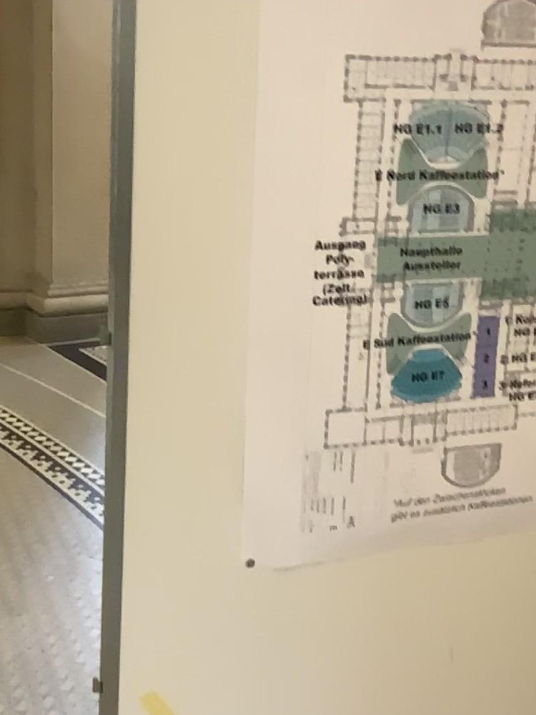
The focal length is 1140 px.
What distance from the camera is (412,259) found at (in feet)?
6.19

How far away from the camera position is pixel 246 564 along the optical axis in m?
1.93

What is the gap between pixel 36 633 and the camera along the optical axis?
9.57ft

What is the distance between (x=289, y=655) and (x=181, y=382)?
22.4 inches

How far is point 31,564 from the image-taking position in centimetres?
331

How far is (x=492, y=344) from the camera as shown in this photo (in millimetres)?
1990

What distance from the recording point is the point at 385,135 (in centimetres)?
181

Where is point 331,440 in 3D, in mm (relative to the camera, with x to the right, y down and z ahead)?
(108, 141, 1919)

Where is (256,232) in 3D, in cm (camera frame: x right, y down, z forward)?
(-2, -19, 177)

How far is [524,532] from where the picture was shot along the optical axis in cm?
214

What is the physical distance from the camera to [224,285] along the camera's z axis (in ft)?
5.86

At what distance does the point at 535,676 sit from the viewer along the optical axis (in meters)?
2.26

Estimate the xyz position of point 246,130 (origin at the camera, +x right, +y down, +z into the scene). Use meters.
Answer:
(-0.03, -0.34, 1.73)

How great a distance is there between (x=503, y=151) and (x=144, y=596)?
3.10 ft
